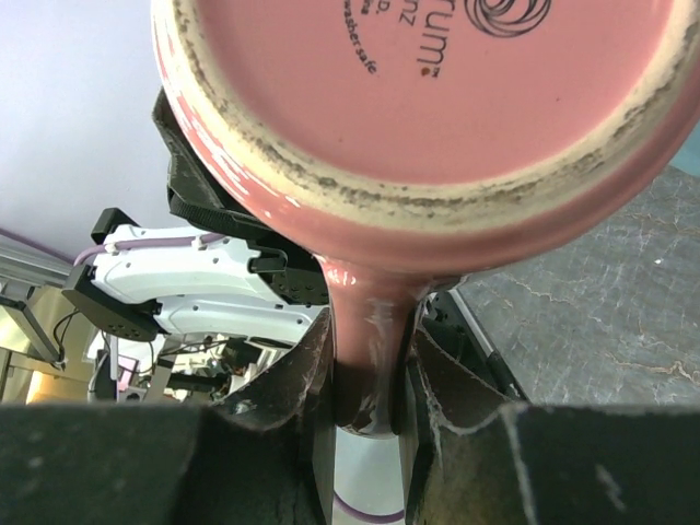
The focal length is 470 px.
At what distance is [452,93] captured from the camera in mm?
64

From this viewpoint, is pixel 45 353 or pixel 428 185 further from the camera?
pixel 45 353

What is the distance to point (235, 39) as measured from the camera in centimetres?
6.6

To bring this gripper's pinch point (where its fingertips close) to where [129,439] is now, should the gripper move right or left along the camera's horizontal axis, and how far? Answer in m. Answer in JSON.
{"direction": "left", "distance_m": 0.022}

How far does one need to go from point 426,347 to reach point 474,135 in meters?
0.056

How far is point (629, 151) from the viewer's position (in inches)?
2.39

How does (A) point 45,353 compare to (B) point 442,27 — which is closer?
(B) point 442,27

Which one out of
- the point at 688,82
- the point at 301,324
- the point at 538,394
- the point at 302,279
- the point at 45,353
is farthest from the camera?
the point at 45,353

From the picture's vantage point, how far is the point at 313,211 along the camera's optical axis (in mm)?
62

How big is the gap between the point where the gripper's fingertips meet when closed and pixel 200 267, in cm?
27.9

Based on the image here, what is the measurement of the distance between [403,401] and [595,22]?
0.088 m

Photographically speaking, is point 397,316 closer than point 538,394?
Yes

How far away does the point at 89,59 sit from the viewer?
0.631 metres

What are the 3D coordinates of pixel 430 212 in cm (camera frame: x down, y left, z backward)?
(-0.6, -1.1, -6.1)

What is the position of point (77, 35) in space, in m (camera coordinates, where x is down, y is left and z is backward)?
(-0.290, 0.347, -0.618)

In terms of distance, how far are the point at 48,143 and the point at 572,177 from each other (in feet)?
2.511

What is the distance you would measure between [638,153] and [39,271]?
2.694ft

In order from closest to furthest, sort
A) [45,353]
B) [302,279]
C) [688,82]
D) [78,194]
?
[688,82] < [302,279] < [78,194] < [45,353]

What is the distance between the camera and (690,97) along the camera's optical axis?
0.062 m

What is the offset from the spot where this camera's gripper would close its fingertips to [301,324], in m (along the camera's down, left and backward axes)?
(0.045, 0.054, -0.328)

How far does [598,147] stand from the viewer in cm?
6.1

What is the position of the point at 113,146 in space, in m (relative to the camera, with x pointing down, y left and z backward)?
(-0.164, 0.332, -0.681)

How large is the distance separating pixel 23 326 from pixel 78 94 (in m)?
0.344

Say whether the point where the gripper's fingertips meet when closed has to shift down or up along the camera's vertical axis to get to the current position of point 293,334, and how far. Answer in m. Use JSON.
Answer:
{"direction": "down", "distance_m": 0.056}

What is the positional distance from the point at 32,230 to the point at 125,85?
26.0cm

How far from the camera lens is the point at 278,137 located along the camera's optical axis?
2.50 inches

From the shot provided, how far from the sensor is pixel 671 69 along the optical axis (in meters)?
0.061
